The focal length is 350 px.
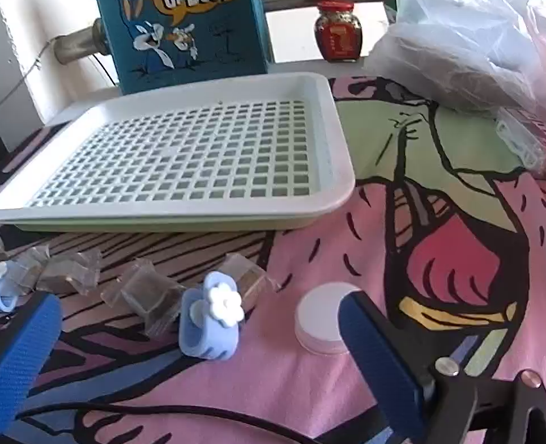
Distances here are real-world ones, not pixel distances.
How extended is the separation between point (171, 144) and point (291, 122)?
0.405ft

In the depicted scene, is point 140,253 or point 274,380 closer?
point 274,380

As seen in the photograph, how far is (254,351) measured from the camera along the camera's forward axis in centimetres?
16.7

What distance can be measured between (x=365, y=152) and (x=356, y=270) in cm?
13.1

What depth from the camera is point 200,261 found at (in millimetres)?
220

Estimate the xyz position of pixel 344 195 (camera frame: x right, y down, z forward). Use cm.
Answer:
(4.2, -1.5, 20.0)

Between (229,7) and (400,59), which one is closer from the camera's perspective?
(400,59)

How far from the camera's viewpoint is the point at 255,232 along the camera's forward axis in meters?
0.236

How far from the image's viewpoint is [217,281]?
0.167 meters

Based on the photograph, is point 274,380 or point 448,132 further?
point 448,132

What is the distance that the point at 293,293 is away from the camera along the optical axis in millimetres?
193

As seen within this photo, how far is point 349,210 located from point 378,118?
0.155 meters

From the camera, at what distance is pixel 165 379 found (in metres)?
0.156

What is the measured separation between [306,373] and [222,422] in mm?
44

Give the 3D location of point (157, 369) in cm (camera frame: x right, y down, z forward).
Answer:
(-5.6, 7.7, 16.1)

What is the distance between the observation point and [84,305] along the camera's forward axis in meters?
0.196

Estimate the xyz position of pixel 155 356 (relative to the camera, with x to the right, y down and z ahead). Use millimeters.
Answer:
(-59, 73, 167)

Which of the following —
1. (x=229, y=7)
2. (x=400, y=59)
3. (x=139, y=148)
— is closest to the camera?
(x=139, y=148)

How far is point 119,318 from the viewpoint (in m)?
0.188

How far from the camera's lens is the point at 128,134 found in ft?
1.208

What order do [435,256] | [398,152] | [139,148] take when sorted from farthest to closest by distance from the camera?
1. [139,148]
2. [398,152]
3. [435,256]

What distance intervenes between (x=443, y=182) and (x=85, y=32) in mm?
659

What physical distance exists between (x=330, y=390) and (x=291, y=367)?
2.3 cm
